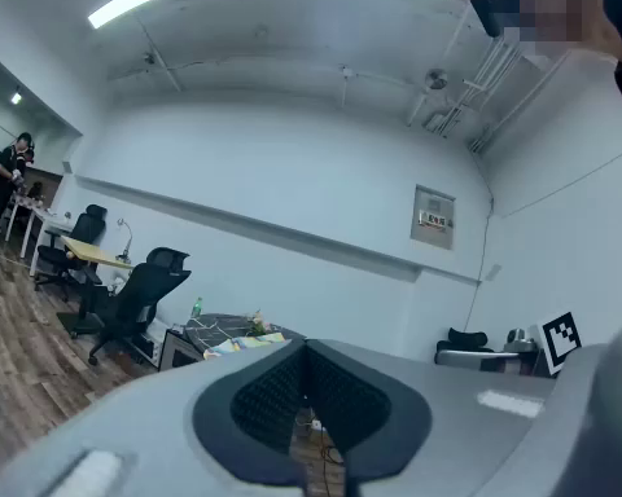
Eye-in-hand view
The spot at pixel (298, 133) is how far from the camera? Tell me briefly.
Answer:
Measured from the camera, the spot at pixel (298, 133) is 179.1 centimetres away.
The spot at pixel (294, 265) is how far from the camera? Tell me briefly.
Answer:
Measured from the camera, the spot at pixel (294, 265) is 170.2 centimetres away.
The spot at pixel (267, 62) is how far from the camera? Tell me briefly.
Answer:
Measured from the camera, the spot at pixel (267, 62) is 154.9 centimetres away.
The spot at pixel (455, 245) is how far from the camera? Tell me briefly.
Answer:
Measured from the camera, the spot at pixel (455, 245) is 160.6 centimetres away.
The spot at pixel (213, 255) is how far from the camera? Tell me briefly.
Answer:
Measured from the camera, the spot at pixel (213, 255) is 170.2 centimetres away.
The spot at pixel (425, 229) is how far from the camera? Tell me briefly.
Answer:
Measured from the camera, the spot at pixel (425, 229) is 165.0 centimetres away.
